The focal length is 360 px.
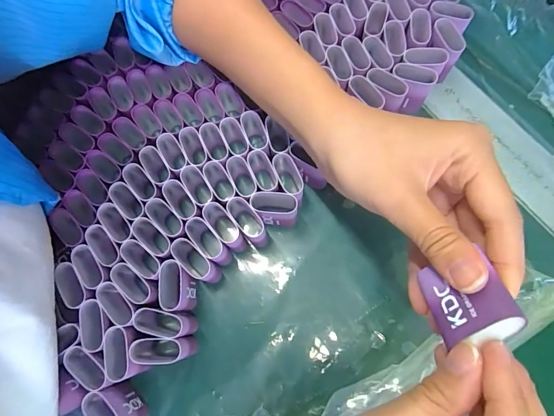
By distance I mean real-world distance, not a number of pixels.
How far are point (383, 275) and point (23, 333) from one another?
0.802ft

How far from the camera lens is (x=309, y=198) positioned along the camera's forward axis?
0.298 m

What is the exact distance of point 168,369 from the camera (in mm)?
269

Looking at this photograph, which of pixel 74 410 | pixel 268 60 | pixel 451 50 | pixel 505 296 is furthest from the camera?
pixel 451 50

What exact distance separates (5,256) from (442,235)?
9.23 inches

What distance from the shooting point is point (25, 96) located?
292mm

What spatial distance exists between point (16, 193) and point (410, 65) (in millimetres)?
288

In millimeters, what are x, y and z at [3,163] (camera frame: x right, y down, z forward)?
(-149, -24, 193)

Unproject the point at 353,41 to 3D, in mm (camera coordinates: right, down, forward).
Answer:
(64, -138, 295)

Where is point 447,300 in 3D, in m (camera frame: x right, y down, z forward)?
(0.079, 0.043, 0.164)

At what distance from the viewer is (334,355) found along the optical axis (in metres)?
0.267

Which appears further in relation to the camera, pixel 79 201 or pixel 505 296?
pixel 79 201

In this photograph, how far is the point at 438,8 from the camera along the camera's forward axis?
0.298 metres

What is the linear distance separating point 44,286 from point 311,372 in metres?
0.193

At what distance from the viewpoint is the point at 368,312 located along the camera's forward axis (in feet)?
0.893

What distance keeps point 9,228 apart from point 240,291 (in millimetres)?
160

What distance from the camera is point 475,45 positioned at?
1.063ft

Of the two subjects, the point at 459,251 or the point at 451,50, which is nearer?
the point at 459,251

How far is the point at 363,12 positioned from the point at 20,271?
31.6cm

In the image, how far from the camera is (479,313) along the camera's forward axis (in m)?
0.150

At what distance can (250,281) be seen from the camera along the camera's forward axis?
288mm

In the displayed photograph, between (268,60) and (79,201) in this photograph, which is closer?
(268,60)

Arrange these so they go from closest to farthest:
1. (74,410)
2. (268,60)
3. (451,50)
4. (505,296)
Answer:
(505,296) → (268,60) → (74,410) → (451,50)
